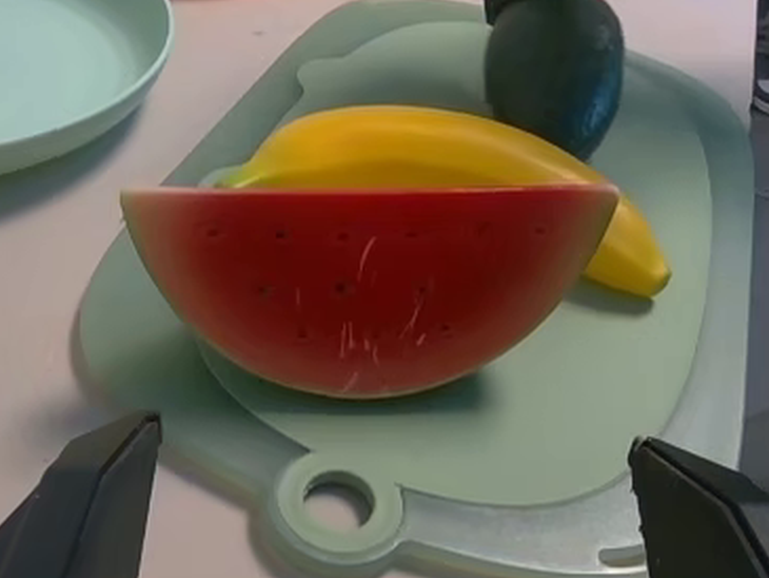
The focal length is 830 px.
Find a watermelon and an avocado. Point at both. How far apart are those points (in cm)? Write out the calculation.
Watermelon: at (338, 292), depth ≈ 22.4 cm
Avocado: at (553, 49), depth ≈ 33.7 cm
Offset in the image plane ≈ 14.6 cm
Depth offset = 33.7 - 22.4 = 11.3 cm
Straight-line distance = √(offset in the image plane² + depth offset²) = √(14.6² + 11.3²) = 18.5 cm
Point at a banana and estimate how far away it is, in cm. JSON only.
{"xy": [365, 144], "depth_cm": 30.7}
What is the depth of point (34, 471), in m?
0.23
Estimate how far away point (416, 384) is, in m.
0.24
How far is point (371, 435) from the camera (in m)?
0.25
